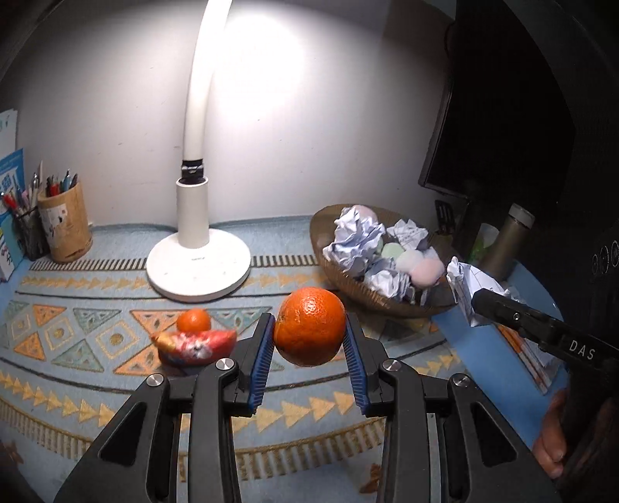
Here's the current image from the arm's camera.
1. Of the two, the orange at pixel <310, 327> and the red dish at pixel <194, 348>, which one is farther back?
The red dish
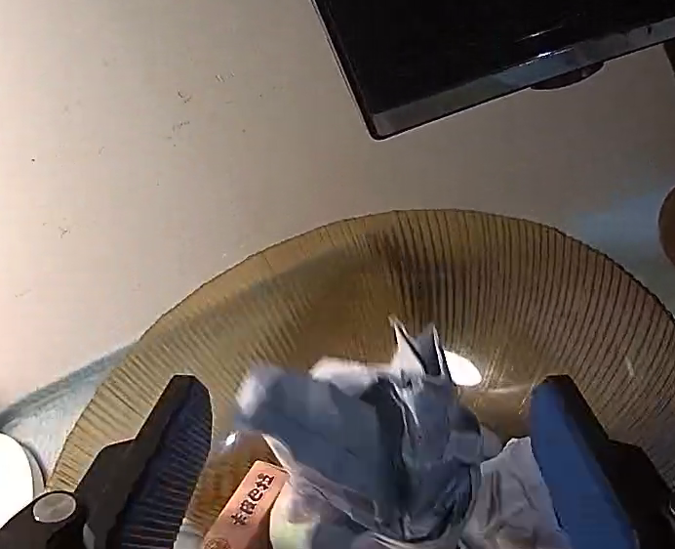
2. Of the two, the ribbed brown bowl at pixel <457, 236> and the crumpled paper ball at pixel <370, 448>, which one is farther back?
The ribbed brown bowl
